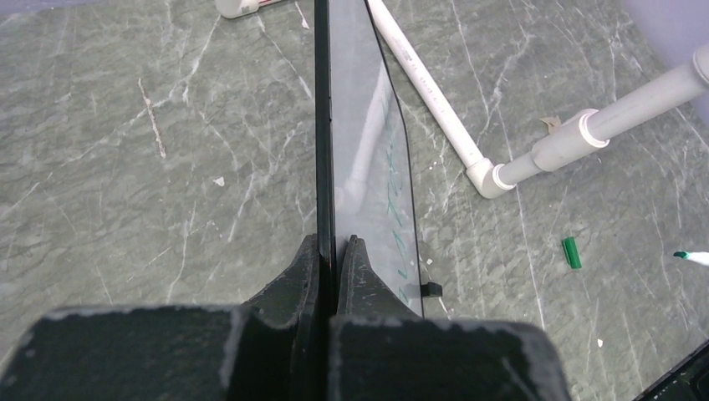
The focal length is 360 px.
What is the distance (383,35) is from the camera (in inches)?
19.65

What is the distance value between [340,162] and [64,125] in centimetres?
39.5

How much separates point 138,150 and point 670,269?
2.347 feet

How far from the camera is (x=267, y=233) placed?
1.310 feet

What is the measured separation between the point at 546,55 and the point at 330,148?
0.592m

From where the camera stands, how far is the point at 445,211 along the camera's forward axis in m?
0.455

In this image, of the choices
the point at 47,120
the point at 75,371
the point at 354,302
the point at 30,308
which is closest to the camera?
the point at 75,371

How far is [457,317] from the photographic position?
0.419 meters

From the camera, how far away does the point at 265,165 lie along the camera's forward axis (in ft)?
1.380

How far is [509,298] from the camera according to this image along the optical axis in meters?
0.440

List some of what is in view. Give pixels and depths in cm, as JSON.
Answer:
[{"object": "board", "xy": [359, 125], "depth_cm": 18.0}]

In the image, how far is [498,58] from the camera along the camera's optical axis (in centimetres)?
55.5

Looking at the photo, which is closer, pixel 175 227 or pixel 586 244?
pixel 175 227

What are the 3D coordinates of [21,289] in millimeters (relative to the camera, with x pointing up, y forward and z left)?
(-81, 333, 310)

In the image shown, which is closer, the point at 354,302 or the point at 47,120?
the point at 354,302

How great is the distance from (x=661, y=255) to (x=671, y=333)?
0.108 meters

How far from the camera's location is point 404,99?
49.2 cm

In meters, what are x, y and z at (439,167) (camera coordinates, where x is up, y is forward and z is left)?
(0.046, 0.473, -0.112)
